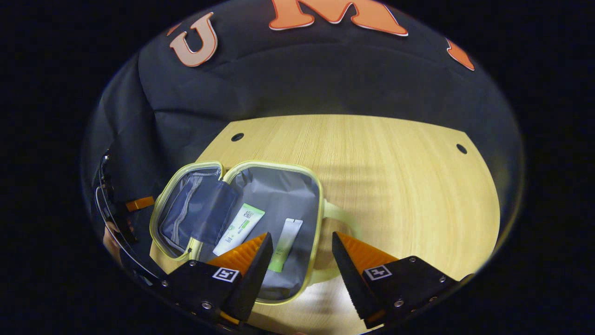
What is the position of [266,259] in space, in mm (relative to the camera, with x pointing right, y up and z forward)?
(-32, -92, 115)

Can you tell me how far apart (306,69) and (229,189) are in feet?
1.345

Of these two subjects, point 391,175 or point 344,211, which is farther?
point 391,175

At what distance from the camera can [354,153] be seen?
37.2 cm

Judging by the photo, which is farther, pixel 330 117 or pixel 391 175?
pixel 330 117

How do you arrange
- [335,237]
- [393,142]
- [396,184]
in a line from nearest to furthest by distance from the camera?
[335,237] < [396,184] < [393,142]

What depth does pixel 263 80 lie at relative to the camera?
385 millimetres

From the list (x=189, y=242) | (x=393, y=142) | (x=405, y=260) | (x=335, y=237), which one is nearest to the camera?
(x=405, y=260)

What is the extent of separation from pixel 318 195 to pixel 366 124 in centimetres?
34.0

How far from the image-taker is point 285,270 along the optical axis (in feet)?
0.661

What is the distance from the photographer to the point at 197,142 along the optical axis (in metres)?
0.618

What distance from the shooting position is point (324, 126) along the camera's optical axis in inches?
18.23

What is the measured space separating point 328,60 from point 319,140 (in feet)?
0.892

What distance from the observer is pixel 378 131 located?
1.360ft

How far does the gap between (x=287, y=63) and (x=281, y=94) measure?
0.426ft

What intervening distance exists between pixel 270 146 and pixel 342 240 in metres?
0.377

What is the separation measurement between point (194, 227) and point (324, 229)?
0.823ft

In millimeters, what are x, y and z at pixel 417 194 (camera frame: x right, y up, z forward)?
(269, -59, 264)

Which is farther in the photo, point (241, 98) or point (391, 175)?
point (241, 98)

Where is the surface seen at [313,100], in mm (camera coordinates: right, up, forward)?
(41, 266, 442)

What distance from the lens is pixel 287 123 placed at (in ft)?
1.671

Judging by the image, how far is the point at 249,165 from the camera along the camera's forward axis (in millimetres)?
305

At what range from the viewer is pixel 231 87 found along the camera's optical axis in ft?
1.353
